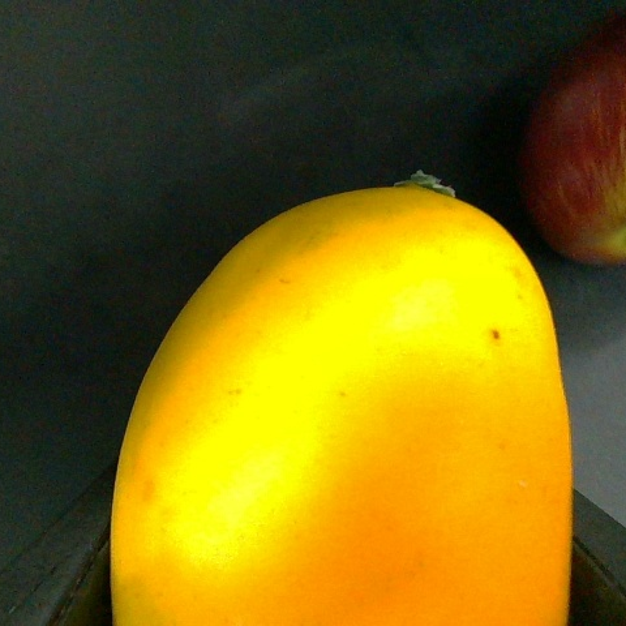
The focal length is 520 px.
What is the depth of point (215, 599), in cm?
5.9
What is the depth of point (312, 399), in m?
0.061
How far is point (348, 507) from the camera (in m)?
0.060
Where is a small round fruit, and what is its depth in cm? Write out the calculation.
Pixel: (604, 129)
Endpoints: (598, 33), (598, 262)
Span in pixels = 262 - 33 = 229 px
True span ≈ 6.9 cm
Depth = focal length × true span / span in pixels = 520 × 6.9 / 229 = 15.7 cm
